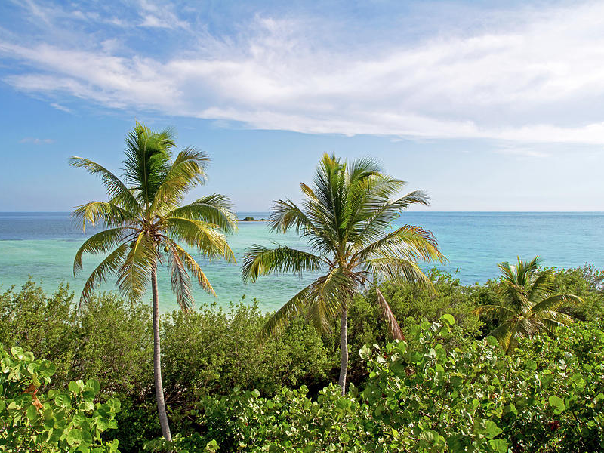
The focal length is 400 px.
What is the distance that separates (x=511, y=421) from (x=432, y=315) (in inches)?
492

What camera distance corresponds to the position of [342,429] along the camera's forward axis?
14.7ft

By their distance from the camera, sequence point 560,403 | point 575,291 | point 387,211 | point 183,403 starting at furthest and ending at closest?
point 575,291 > point 183,403 > point 387,211 > point 560,403

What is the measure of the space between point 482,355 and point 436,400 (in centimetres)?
98

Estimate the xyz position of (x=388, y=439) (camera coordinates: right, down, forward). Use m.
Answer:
(0.89, 2.20, 4.20)

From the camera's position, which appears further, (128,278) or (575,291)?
(575,291)

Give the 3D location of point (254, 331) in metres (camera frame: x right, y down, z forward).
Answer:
(-1.56, 3.40, 13.06)

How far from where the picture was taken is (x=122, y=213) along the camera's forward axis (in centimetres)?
949

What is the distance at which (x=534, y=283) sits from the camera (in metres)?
17.0

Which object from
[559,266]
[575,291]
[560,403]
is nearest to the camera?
[560,403]

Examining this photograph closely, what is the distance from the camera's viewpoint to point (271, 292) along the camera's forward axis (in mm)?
32901

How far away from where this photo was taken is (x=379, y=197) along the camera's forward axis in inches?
418

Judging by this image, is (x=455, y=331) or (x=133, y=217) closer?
(x=133, y=217)

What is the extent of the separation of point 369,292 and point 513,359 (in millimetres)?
10701

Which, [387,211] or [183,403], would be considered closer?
[387,211]

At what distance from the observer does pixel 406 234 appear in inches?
394

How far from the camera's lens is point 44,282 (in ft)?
108

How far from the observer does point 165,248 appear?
966 cm

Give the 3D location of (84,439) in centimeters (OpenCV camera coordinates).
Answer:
(-179, 175, 325)

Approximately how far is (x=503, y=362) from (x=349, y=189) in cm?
633

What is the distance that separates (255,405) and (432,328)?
12.1ft

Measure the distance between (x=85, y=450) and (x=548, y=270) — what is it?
1887 centimetres

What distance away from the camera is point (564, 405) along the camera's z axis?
3807 millimetres
